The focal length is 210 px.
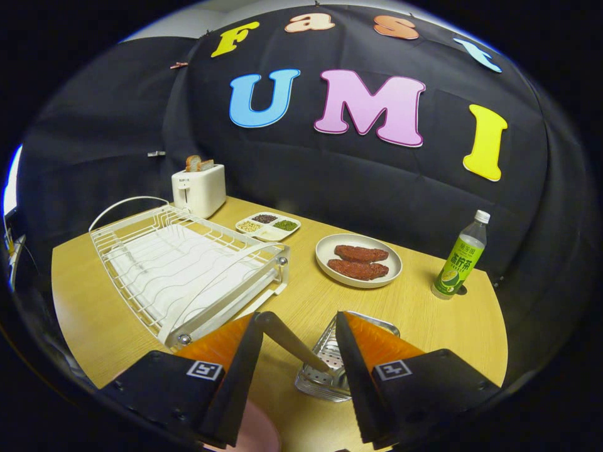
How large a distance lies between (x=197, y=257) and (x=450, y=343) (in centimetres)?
52.9

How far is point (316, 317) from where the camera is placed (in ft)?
0.95

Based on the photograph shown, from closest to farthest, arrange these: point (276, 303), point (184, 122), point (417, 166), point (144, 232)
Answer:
point (276, 303)
point (144, 232)
point (417, 166)
point (184, 122)

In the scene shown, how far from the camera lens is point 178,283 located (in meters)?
0.32

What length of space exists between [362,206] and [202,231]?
495 mm

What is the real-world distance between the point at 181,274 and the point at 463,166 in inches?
32.35

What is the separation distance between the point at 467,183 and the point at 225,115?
37.81 inches

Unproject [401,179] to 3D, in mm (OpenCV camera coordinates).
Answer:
(308, -167, 570)

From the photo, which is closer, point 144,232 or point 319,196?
point 144,232

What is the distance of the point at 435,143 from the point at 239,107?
73.2 centimetres

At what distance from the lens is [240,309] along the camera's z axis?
283 mm

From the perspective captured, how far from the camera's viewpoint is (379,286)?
350 millimetres

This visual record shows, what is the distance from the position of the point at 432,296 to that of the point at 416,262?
0.459 ft

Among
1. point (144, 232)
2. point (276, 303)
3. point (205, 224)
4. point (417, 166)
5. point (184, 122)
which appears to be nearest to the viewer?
point (276, 303)

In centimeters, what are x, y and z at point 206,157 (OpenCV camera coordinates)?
(-43.9, -36.5, 83.3)

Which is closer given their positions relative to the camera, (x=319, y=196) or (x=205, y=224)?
(x=205, y=224)

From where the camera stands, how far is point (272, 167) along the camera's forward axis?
2.375ft

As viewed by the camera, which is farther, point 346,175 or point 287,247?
point 346,175

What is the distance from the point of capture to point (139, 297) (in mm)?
257

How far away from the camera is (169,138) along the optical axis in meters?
0.87

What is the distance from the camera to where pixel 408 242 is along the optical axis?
625mm

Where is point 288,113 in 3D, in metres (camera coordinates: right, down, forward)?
(-0.046, -0.454, 0.620)

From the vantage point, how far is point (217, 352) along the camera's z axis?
8.2cm
